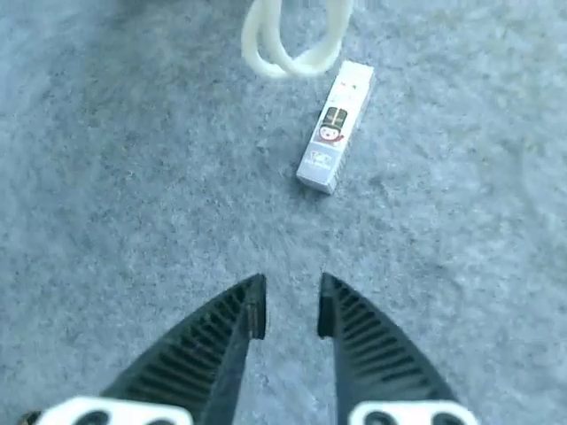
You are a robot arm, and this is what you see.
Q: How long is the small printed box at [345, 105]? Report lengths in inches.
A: Looks like 2.4 in.
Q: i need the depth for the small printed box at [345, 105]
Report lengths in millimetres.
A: 181 mm.
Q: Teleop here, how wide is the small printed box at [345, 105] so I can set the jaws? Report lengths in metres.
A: Best guess: 0.017 m.
